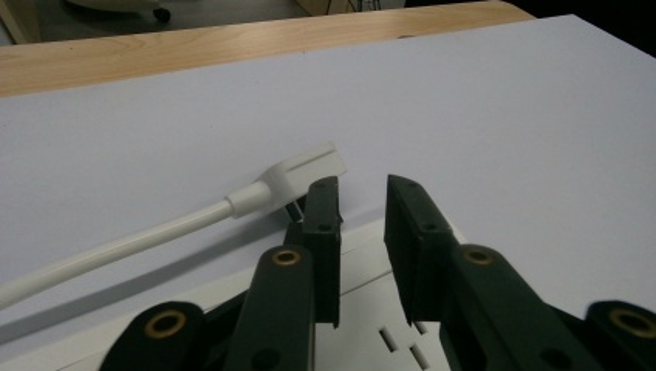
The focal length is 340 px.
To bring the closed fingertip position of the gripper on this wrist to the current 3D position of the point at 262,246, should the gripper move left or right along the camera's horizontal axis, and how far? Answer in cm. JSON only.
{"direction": "left", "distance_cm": 3.9}

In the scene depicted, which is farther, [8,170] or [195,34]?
[195,34]

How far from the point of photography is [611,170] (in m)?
0.230

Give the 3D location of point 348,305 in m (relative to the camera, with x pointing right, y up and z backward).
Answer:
(0.007, -0.041, -0.115)

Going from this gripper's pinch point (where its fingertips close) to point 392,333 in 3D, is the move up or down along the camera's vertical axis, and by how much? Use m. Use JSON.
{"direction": "down", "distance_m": 0.042}

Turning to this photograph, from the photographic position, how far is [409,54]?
0.950 feet

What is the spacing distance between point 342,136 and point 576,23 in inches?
15.43

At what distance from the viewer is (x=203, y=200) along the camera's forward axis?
16.3 cm

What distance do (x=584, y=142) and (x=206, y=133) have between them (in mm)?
265

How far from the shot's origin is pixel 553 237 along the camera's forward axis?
0.599ft

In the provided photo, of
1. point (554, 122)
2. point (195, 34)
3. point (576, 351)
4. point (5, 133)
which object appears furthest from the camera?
point (195, 34)

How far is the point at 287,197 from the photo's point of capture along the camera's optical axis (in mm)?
136

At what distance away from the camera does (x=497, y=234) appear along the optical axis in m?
0.178

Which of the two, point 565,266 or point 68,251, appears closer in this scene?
point 68,251

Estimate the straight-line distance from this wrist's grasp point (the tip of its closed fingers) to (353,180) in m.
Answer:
0.074

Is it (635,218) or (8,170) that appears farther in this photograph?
(635,218)

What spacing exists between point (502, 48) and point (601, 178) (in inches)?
6.63

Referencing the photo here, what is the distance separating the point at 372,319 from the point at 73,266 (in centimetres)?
10.0

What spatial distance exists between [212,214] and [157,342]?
0.080 m

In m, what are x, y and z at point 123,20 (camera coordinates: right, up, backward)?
(-0.871, 0.700, -1.411)

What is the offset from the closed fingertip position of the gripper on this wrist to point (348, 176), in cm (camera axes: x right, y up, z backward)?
(0.2, 1.2, -7.4)

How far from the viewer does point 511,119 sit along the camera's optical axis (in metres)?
0.251

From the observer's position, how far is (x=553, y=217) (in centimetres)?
19.3

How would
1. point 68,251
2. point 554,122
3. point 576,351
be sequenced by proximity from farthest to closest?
point 554,122, point 68,251, point 576,351

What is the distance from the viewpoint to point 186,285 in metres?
0.136

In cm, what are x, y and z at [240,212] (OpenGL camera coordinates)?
(-3.5, -1.1, -13.5)

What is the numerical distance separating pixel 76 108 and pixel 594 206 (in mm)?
312
